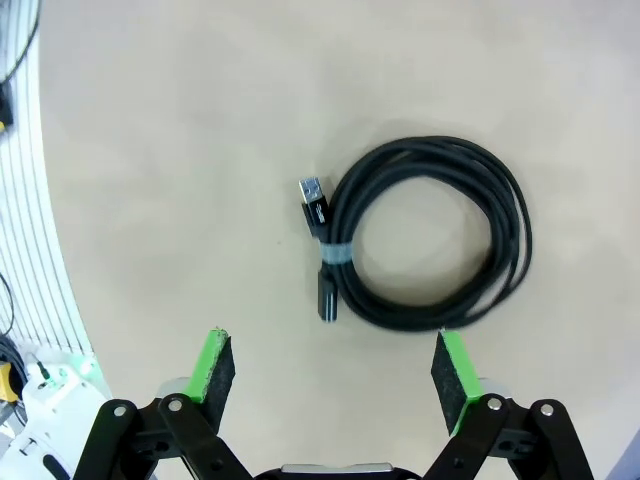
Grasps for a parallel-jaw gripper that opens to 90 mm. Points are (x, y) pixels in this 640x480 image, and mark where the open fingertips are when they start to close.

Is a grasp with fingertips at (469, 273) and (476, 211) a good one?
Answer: No

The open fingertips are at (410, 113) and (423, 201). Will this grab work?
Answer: Yes

